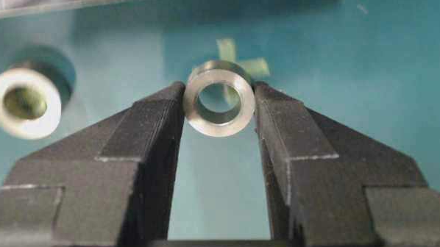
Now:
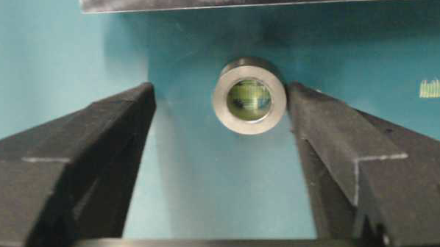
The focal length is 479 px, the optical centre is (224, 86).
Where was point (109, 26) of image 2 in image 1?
out of view
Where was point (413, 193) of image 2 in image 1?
on the gripper
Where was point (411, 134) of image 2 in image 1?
on the gripper
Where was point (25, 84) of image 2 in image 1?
out of view
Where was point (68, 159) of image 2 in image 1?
on the gripper
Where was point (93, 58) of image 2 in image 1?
out of view
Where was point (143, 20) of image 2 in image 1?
out of view
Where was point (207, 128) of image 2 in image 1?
[4, 132]
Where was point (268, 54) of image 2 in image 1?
[45, 57]
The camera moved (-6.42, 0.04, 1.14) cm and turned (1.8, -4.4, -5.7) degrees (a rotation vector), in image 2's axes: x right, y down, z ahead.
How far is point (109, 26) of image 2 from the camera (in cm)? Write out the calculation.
Match in image 1: out of view, so can't triangulate
Depth by eye ≈ 16.4 cm
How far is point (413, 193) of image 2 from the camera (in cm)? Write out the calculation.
Match in image 1: it moves with the camera, so can't triangulate
Depth by eye ≈ 8.0 cm
